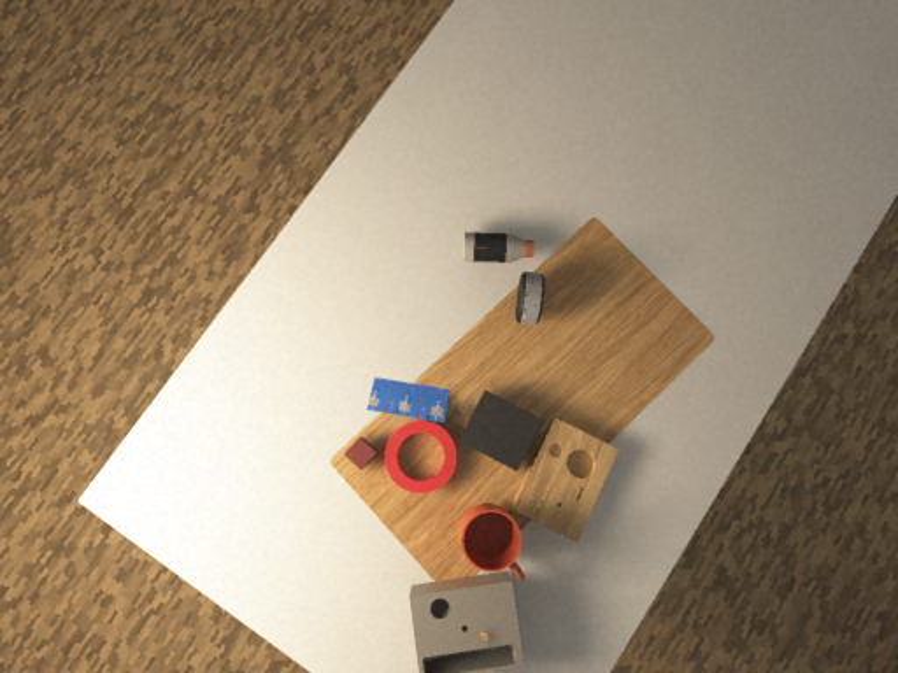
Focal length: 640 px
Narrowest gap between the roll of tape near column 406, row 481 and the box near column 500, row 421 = 0.9 cm
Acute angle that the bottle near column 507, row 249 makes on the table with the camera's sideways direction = 2°
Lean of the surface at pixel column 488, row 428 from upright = 90°
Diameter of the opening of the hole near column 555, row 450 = 2.2 cm
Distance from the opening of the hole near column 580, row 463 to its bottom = 1.5 cm
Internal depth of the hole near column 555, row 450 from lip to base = 0.6 cm
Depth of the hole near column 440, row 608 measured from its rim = 3.0 cm
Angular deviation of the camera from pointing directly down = 9°
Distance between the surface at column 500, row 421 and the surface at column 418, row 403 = 13.7 cm
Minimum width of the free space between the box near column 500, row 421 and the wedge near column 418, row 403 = 3.4 cm
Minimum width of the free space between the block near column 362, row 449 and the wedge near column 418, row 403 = 4.4 cm
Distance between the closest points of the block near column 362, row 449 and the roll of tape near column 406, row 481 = 1.2 cm
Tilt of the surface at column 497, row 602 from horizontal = 0°
